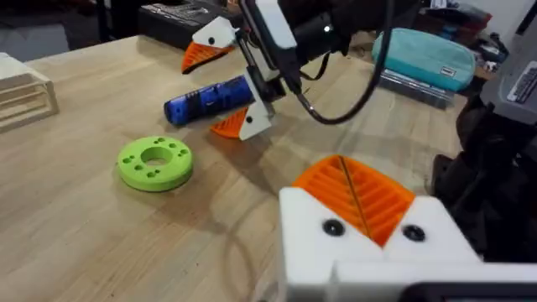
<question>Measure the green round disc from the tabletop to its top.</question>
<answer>0.021 metres</answer>
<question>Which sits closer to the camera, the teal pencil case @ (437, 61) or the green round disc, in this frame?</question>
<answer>The green round disc</answer>
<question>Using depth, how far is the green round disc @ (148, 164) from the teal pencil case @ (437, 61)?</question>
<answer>0.701 metres</answer>
